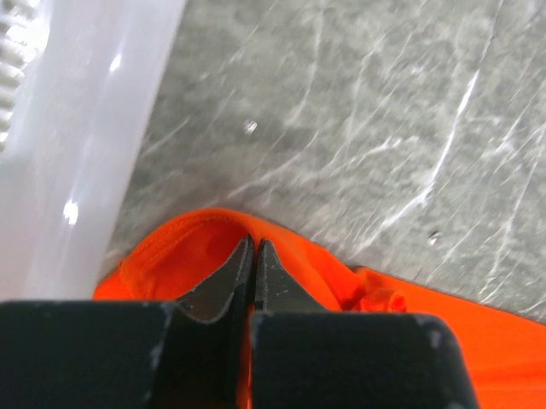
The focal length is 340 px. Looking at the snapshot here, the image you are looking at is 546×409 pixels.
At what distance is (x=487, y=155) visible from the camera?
0.26m

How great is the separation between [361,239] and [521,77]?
0.580 ft

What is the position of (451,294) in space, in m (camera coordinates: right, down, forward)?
(0.161, 0.078, 0.296)

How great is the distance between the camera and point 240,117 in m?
0.18

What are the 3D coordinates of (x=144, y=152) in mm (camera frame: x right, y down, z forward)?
(-65, -28, 171)

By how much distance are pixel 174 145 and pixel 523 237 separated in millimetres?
324

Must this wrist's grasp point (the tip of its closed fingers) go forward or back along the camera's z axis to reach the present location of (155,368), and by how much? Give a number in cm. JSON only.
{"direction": "back", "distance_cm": 11.5}

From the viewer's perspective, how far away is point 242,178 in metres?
0.19

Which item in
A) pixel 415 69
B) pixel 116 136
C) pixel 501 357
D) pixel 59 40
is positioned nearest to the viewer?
pixel 116 136

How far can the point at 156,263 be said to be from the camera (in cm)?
17.5

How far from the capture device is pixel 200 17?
0.534ft

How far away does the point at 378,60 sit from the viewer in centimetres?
20.4

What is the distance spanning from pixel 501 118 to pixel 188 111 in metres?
0.24

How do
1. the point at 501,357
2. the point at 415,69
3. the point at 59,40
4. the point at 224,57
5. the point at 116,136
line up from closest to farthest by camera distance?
1. the point at 116,136
2. the point at 59,40
3. the point at 224,57
4. the point at 415,69
5. the point at 501,357

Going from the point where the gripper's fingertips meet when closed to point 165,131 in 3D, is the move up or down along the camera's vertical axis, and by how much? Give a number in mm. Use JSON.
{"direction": "up", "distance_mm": 56}

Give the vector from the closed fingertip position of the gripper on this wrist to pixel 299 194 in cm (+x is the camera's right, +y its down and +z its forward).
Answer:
(2.4, -2.5, 6.2)

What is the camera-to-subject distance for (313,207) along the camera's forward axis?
0.22 meters

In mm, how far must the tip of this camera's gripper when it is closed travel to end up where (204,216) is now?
39

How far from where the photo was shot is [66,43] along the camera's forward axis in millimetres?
140

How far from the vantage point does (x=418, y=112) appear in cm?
22.6

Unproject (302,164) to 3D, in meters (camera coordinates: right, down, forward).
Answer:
(0.019, -0.026, 0.206)

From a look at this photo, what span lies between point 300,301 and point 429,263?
0.752ft

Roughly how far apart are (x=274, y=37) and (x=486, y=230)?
0.797 feet

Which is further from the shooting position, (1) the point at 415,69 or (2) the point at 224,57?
(1) the point at 415,69

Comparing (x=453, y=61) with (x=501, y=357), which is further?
(x=501, y=357)

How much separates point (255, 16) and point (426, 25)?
4.52 inches

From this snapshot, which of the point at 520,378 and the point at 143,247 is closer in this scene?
the point at 143,247
